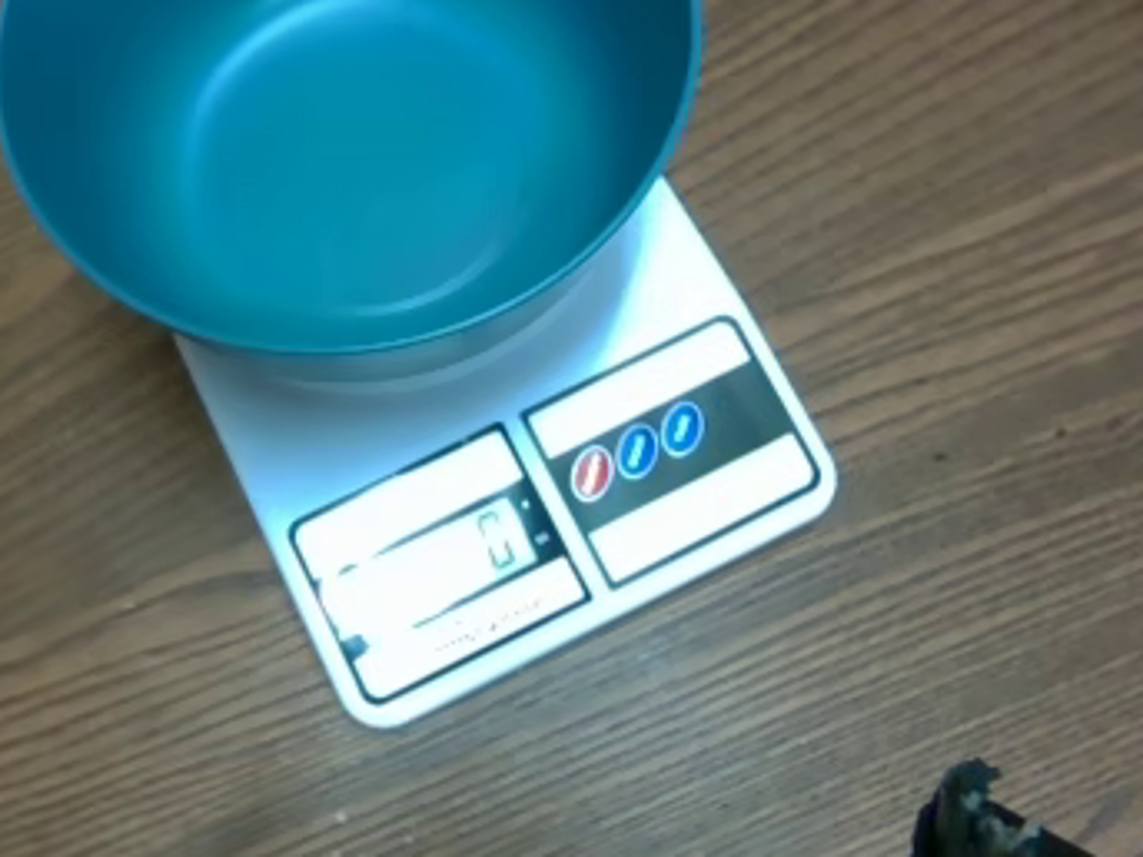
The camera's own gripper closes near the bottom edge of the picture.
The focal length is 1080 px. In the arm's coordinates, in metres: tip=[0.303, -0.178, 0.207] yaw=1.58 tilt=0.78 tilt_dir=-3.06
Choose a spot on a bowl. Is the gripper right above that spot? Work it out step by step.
Bowl: at (340, 94)
Where the gripper would land: (457, 828)
Gap right in the image ≈ -0.033 m
Gap up in the image ≈ 0.204 m
Image right, in the arm's axes = (cos(yaw), sin(yaw)) = (cos(1.58), sin(1.58)) = (-0.009, 1.000)
Image up, in the arm's axes = (-sin(yaw), cos(yaw)) = (-1.000, -0.009)
Move = gap right × image right + gap up × image up = -0.033 × (-0.009, 1.000) + 0.204 × (-1.000, -0.009) = (-0.204, -0.035) m
New position = tip + move = (0.303, -0.178) + (-0.204, -0.035) = (0.099, -0.213) m
Length of the move = √((-0.204)² + (-0.035)²) = 0.207 m
Lined up (within 0.02 m)? 0.207 ≥ 0.02, so no
